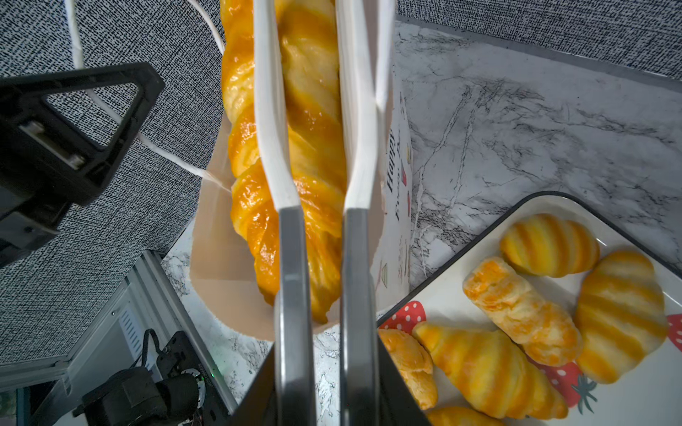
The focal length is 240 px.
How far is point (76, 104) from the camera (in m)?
0.370
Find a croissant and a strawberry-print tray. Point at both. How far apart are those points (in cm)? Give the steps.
Croissant: at (505, 388), depth: about 24.2 cm
Strawberry-print tray: at (616, 403), depth: about 24.6 cm
Difference across the image: about 11.8 cm
Depth difference = 24.6 - 24.2 = 0.4 cm
Straight-line distance = sqrt(difference across the image^2 + depth difference^2) = sqrt(11.8^2 + 0.4^2) = 11.8 cm
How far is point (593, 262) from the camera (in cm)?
26.4
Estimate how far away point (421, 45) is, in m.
0.462
